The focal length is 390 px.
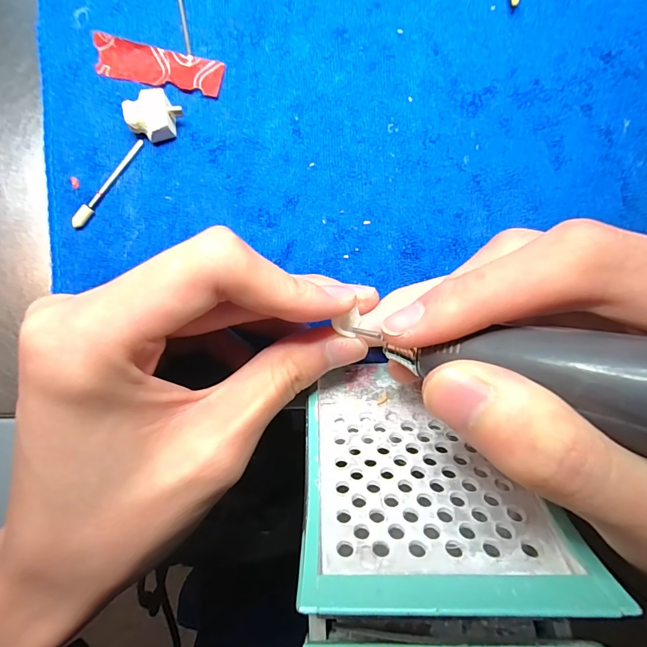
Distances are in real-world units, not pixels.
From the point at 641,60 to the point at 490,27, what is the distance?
0.195 ft

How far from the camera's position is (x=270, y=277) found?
108mm

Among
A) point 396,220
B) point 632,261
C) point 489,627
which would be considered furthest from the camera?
point 396,220

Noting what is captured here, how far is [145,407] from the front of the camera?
4.13 inches

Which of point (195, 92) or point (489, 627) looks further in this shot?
point (195, 92)

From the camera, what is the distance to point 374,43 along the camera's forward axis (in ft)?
0.579

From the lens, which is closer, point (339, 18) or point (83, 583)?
point (83, 583)

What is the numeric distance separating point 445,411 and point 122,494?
0.090m

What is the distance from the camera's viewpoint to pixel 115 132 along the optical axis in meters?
0.176

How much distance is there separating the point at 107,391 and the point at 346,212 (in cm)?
11.7

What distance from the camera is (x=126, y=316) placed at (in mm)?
92

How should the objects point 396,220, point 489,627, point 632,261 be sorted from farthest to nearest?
point 396,220 → point 489,627 → point 632,261

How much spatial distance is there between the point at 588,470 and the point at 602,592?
1.37 inches

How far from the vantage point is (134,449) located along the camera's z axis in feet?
0.342

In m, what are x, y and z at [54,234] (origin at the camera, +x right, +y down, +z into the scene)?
(-0.122, -0.040, 0.171)

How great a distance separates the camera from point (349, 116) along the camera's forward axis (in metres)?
0.173

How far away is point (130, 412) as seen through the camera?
102 millimetres

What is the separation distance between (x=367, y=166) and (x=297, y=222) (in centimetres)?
3.8

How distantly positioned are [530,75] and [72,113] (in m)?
0.199

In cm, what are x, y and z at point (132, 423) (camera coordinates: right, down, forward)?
(-5.4, 2.8, 10.3)

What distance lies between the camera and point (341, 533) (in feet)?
0.364

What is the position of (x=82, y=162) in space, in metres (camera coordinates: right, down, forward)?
(-0.110, -0.072, 0.175)
